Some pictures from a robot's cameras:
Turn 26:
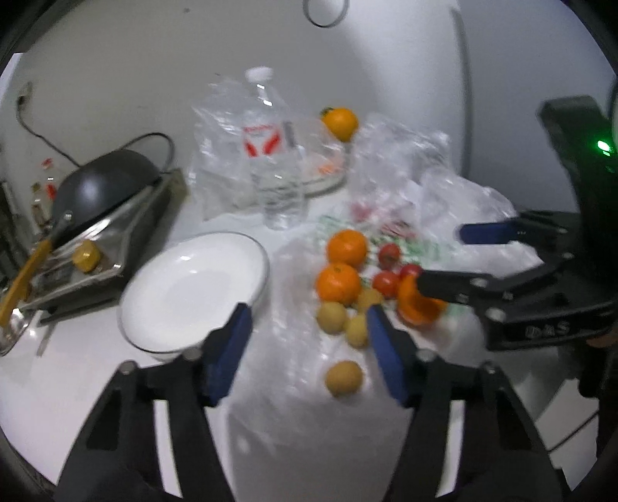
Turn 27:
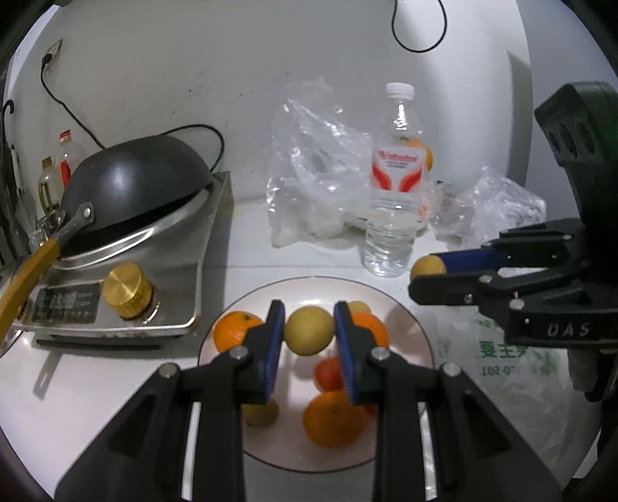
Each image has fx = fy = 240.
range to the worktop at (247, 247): 35 cm
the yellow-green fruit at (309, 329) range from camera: 10 cm
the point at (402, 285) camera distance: 27 cm
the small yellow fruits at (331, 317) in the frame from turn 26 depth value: 18 cm
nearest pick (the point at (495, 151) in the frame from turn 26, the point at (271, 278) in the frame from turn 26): the point at (271, 278) in the frame from turn 26
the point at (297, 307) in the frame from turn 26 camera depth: 19 cm
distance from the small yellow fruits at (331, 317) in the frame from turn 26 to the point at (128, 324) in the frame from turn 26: 20 cm
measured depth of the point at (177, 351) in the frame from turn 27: 19 cm
